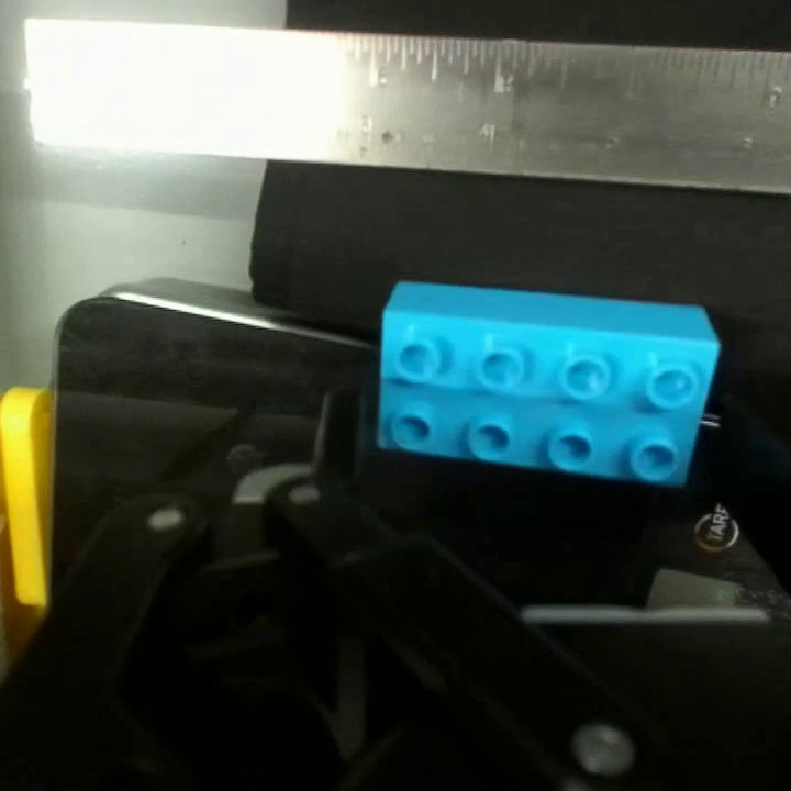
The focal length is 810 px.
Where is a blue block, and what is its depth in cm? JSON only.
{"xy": [535, 380], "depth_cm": 15.5}
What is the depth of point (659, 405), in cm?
15.0
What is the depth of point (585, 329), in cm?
15.2
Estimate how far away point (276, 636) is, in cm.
10.8
